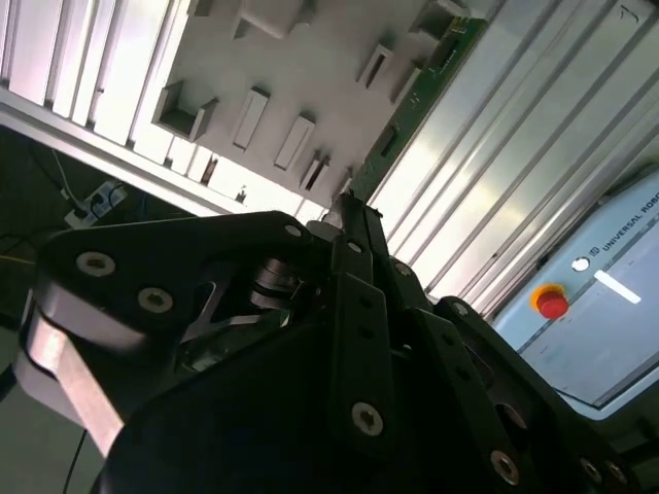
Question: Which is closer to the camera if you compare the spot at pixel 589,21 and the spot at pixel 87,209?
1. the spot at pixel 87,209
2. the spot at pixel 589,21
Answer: 2

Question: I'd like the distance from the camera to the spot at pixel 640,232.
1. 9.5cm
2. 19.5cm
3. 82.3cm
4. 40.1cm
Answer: 4

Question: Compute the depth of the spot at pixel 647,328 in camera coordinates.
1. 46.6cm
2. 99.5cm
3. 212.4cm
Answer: 1

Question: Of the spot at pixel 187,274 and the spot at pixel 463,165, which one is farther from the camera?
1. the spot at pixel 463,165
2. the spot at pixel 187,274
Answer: 1

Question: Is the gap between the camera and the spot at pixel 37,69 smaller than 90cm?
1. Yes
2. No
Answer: 1

